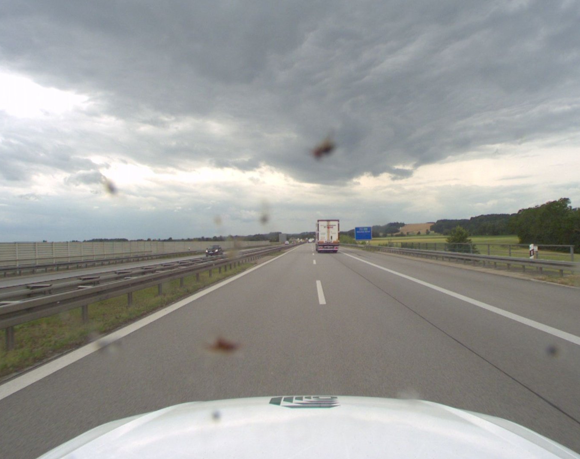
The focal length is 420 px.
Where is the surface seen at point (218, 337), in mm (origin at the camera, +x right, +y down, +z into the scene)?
(-1146, 1719, 6714)

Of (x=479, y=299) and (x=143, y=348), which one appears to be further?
(x=479, y=299)

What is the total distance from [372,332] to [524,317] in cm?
343

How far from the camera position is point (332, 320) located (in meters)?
7.91

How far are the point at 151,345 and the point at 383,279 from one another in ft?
38.5

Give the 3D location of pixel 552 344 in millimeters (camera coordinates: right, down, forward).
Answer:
(3819, 1642, 5925)

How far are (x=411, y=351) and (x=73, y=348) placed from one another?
4.92 metres

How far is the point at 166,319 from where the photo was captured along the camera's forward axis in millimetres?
8340

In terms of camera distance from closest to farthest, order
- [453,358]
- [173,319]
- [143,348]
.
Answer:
[453,358] → [143,348] → [173,319]

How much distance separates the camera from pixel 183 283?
14119 millimetres

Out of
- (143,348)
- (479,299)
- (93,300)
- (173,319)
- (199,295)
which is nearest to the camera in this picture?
(143,348)

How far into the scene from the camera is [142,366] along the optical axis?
5198 millimetres

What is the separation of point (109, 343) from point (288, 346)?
9.21 feet

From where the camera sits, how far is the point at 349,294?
38.6ft

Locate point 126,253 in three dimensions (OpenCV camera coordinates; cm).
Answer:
(-1753, 263, 4510)

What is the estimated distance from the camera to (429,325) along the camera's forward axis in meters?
7.35

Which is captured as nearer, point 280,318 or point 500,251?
point 280,318

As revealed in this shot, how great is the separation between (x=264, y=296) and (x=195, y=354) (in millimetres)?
5902

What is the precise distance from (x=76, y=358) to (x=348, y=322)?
447 cm

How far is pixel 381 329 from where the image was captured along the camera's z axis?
7001 millimetres

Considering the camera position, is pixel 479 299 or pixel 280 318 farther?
pixel 479 299

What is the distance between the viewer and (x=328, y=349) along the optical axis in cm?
593

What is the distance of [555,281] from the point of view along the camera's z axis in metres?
13.8
